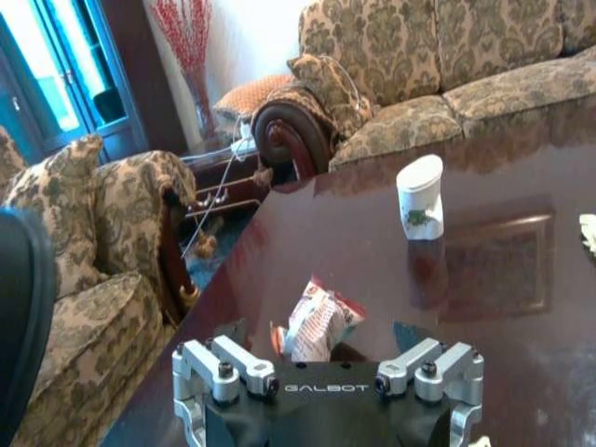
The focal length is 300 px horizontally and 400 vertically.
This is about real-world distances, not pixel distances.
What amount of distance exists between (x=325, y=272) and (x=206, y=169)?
1.223 m

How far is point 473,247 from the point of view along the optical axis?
0.411 meters

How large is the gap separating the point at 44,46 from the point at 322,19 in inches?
75.17

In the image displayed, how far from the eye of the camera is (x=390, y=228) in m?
0.519

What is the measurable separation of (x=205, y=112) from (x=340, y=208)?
1.797 metres

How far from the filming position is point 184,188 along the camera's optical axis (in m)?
1.105

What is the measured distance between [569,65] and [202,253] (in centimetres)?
149.2

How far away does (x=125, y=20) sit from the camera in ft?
6.629

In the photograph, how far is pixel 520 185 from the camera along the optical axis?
1.637ft

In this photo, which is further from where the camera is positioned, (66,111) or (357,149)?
(66,111)

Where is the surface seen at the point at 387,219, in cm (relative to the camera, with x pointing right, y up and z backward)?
(15.9, 1.0, -55.1)

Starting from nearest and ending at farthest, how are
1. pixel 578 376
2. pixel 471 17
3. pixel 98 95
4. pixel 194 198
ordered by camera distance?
pixel 578 376
pixel 194 198
pixel 471 17
pixel 98 95

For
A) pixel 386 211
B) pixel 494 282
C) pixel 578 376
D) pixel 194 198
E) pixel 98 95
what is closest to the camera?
pixel 578 376

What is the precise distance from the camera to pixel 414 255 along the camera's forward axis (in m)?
0.436

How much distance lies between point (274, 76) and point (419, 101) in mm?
858

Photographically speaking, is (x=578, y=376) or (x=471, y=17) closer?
(x=578, y=376)

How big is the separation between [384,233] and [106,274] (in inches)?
35.59

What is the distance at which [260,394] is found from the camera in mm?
130

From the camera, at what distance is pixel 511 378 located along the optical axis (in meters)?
0.256

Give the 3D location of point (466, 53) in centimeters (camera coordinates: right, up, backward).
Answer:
(81.7, 64.1, -148.5)

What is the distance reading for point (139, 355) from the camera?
824 millimetres

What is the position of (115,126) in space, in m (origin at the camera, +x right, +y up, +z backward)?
(-1.303, 0.528, -2.111)

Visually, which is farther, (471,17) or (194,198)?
(471,17)
